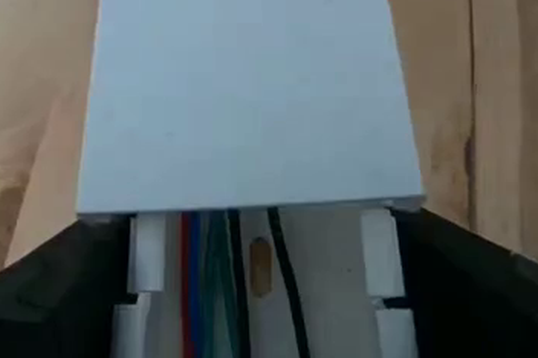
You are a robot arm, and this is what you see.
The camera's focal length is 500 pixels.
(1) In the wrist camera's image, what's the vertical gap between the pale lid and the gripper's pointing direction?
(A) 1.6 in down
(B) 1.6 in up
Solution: B
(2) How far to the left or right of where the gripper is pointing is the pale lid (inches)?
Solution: 0.2 in to the left
